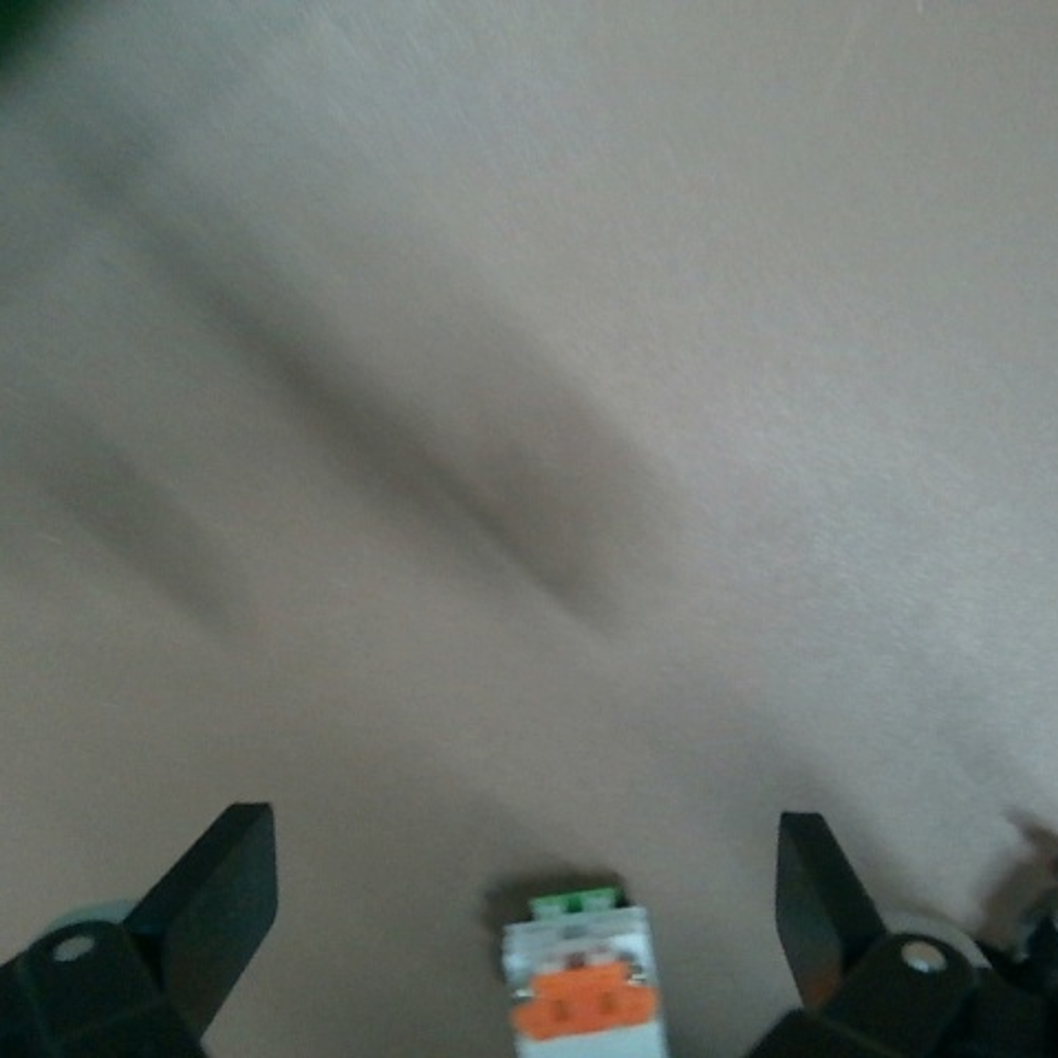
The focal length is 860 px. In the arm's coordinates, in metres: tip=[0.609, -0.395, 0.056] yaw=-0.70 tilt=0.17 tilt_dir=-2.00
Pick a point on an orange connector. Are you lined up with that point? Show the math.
Orange connector: pixel (578, 979)
Spot straight below the gripper: (531, 721)
Offset right in the image ~ 0.010 m
Offset up in the image ~ -0.061 m
Image right, in the arm's axes = (cos(yaw), sin(yaw)) = (cos(-0.70), sin(-0.70)) = (0.765, -0.644)
Image up, in the arm's axes = (-sin(yaw), cos(yaw)) = (0.644, 0.765)
Move = offset right * image right + offset up * image up = 0.010 * (0.765, -0.644) + (-0.061) * (0.644, 0.765) = (-0.032, -0.053) m
Target = tip + move = (0.609, -0.395) + (-0.032, -0.053) = (0.577, -0.448) m
Distance to move = sqrt((-0.032)**2 + (-0.053)**2) = 0.062 m
Lined up (within 0.02 m)? 0.062 >= 0.02, so no
